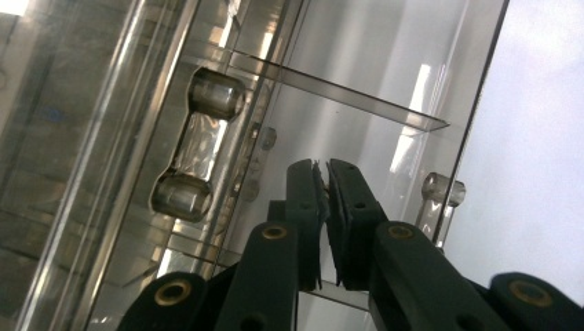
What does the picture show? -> A black two-fingered gripper is held over clear plastic drawers with see-through handles.
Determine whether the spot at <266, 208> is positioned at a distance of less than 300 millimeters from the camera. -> Yes
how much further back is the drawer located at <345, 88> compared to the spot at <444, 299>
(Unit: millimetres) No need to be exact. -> Approx. 105 millimeters
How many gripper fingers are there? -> There are two gripper fingers.
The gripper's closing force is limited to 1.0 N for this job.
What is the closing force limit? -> 1.0 N
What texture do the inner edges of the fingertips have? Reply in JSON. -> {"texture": "jagged"}
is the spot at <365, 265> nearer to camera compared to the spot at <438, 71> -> Yes
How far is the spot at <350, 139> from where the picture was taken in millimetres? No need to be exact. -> Approx. 155 millimeters
